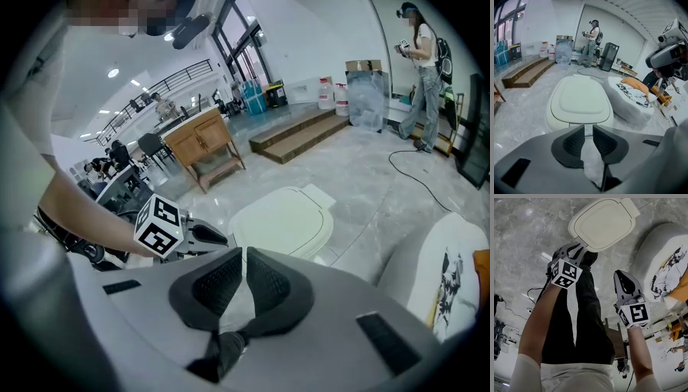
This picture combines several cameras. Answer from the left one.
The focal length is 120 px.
Straight-line distance, the wooden cabinet at pixel (203, 142) to point (216, 192): 553 millimeters.
Straight-line distance, point (261, 136) to point (220, 121): 675 millimeters.
Straight-line distance, point (329, 106) to point (345, 257): 2249 millimeters.
Straight-line distance, point (153, 117) to point (328, 175): 8356 millimeters.
The wooden cabinet at pixel (203, 142) appears at a camera distance of 1030 millimeters.
The distance from the camera to point (261, 136) is 1485 millimeters.
From the look of it, point (345, 257) is 427 millimeters from the camera.
